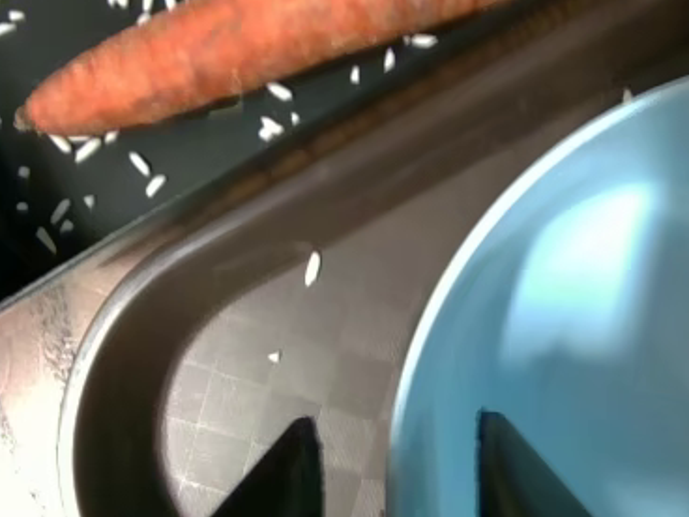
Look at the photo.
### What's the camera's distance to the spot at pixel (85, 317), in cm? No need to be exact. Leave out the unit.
14

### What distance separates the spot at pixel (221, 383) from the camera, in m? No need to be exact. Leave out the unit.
0.13

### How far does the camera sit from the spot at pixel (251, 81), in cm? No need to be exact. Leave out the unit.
12

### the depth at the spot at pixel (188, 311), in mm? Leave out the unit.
131

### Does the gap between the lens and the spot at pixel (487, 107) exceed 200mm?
No

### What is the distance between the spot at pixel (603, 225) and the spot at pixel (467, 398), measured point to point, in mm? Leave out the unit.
41

